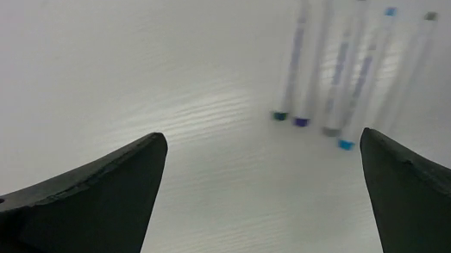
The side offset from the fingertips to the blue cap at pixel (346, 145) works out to six centimetres right.
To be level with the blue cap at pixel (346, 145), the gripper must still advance six centimetres.
